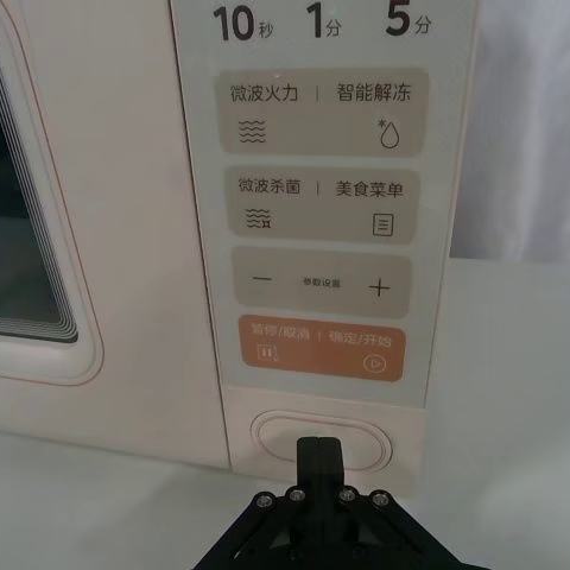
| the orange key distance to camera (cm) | 16.6 |
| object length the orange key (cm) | 5.8 |
